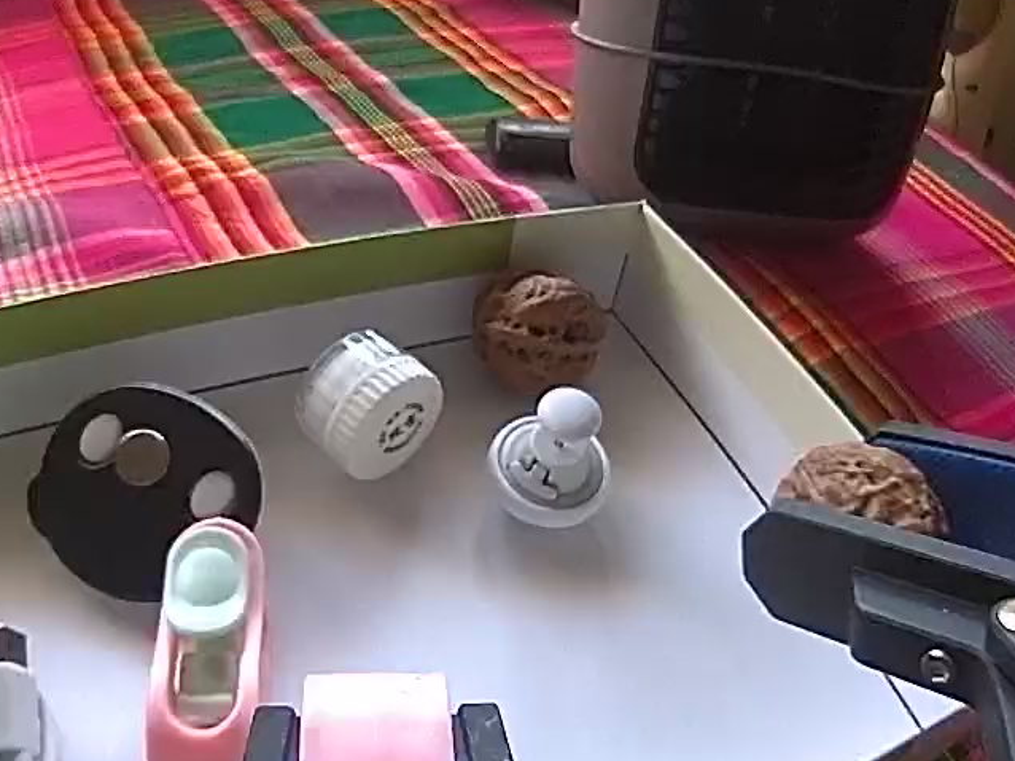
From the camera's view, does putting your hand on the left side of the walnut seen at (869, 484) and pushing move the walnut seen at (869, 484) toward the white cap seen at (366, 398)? no
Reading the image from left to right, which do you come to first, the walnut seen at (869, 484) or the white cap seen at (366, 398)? the white cap
